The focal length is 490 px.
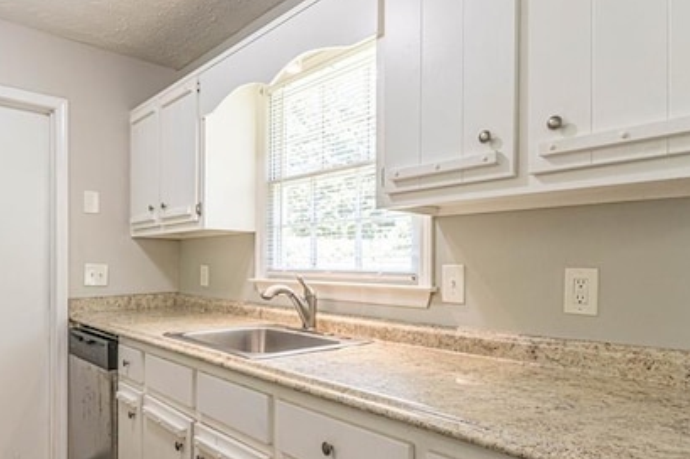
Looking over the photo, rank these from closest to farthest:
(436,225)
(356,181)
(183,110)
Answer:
(436,225) → (356,181) → (183,110)

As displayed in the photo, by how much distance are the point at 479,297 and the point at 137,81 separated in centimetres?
253

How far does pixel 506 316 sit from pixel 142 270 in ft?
7.51

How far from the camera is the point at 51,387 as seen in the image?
2571 millimetres

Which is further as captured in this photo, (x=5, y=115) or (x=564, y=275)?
(x=5, y=115)

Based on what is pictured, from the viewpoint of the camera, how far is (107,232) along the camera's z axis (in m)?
2.83

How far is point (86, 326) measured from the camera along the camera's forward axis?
240cm

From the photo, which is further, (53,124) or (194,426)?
(53,124)

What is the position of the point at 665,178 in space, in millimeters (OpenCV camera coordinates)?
(613, -94, 1003)

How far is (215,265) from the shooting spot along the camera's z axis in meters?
2.81

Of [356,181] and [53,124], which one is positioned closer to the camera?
[356,181]

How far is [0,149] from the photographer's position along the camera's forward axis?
2520 millimetres

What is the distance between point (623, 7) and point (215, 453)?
1543 millimetres

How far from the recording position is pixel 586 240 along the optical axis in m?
1.38

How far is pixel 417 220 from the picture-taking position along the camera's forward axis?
70.4 inches

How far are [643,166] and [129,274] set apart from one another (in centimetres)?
272

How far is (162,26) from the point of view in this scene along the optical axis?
2640 mm

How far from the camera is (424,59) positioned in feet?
4.56

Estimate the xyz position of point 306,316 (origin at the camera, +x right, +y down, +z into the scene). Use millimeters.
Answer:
(-168, 370, 2021)

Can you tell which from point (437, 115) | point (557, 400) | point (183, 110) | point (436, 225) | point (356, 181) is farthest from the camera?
point (183, 110)

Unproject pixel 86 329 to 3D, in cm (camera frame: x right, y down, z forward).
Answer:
(-135, 53, 242)

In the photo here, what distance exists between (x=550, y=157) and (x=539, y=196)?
0.13 meters

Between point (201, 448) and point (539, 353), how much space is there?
1090 mm
